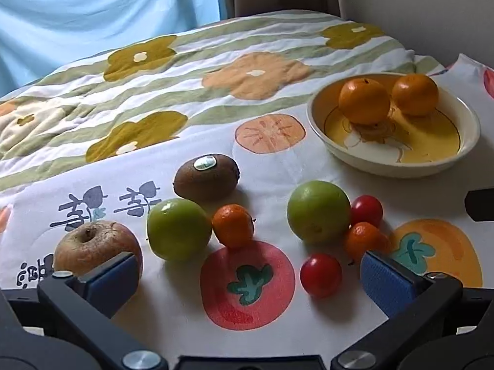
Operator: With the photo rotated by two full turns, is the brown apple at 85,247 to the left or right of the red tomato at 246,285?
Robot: left
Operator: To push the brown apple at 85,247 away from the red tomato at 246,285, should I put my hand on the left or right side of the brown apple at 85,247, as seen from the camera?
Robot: right
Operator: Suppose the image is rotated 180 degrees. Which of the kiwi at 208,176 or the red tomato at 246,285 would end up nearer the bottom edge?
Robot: the kiwi
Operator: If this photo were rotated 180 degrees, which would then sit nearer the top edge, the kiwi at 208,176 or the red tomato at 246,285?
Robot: the red tomato
